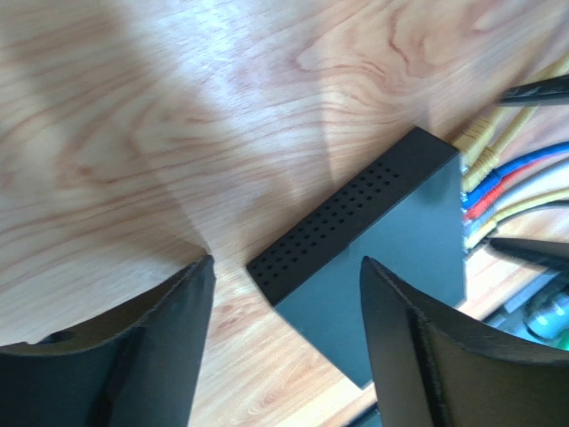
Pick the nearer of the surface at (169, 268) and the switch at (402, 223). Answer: surface at (169, 268)
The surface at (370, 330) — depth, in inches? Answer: 5.0
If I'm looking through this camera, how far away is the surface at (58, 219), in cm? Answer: 11.0
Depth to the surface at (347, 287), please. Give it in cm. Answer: 17.2
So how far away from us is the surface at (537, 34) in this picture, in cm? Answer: 18.1
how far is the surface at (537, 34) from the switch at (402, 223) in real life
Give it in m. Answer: 0.114
